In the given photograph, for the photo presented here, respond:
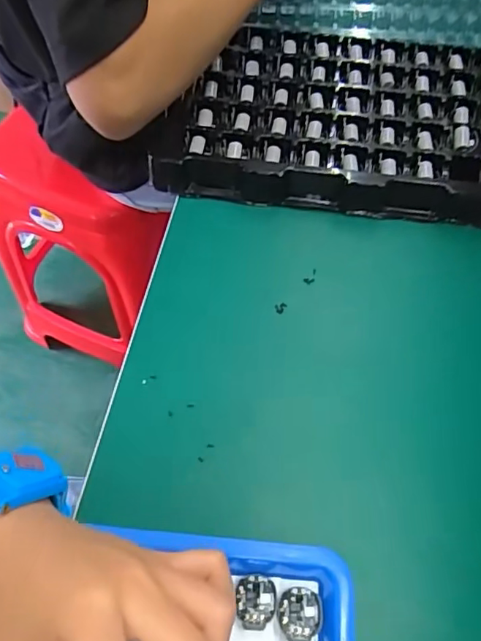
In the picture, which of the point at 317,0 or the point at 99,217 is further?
the point at 99,217

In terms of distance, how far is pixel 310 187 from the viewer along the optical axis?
0.46 meters

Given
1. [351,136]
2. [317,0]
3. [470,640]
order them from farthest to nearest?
1. [317,0]
2. [351,136]
3. [470,640]

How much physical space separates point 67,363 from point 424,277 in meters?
0.91

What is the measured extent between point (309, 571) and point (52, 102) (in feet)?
2.04

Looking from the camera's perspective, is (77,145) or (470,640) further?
(77,145)

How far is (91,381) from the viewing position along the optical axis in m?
1.13

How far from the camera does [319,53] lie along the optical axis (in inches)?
20.79

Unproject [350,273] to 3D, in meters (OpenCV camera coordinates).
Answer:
(0.088, -0.037, 0.424)

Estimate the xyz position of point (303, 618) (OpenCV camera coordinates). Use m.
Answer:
(0.035, 0.170, 0.290)

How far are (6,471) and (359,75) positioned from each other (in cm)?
46.6

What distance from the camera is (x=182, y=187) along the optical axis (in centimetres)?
46.7

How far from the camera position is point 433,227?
0.45 metres

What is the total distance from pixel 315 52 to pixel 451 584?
0.48 meters

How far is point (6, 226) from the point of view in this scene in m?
0.91

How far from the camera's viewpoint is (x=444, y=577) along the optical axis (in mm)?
344

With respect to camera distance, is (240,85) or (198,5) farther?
(240,85)

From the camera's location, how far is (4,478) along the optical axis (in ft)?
0.79

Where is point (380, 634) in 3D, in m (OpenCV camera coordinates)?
(0.090, 0.203, 0.327)

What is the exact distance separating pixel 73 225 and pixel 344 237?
506 mm

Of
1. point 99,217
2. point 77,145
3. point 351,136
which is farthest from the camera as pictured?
point 99,217

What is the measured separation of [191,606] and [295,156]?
37.0 centimetres

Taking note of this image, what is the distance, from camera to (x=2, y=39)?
60.1 centimetres
